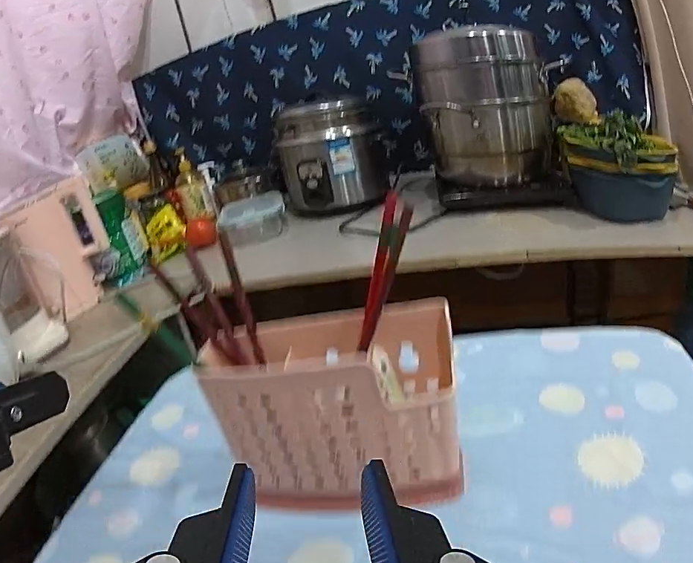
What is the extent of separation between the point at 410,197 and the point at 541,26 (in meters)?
0.625

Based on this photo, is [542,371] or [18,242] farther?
[18,242]

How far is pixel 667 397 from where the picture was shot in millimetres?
375

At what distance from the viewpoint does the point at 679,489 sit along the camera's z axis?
27.4cm

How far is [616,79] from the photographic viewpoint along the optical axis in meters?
0.943

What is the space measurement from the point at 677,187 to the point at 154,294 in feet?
3.840

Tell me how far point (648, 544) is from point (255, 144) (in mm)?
1324

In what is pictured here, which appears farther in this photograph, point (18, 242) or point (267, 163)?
point (267, 163)

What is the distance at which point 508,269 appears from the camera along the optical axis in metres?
0.806

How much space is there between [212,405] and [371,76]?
107.2 centimetres

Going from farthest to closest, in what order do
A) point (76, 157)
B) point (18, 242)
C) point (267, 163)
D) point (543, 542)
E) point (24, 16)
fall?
point (267, 163)
point (76, 157)
point (24, 16)
point (18, 242)
point (543, 542)

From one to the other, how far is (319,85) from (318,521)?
44.60 inches

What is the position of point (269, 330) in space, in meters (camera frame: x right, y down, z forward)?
(-0.061, 0.038, 0.362)

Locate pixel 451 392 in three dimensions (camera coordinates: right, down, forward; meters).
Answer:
(0.072, 0.073, 0.300)

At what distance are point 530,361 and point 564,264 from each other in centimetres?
40.3

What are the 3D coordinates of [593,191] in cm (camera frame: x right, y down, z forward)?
(45.8, -18.3, 76.2)

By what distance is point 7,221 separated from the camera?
0.665 m

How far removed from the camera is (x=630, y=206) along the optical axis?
0.720m

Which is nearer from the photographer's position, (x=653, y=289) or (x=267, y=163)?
(x=653, y=289)

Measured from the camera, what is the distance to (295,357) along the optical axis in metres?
0.366

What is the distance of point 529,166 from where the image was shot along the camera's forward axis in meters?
0.867

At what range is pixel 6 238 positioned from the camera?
610 mm

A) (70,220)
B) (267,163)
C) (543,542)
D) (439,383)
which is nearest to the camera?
(543,542)
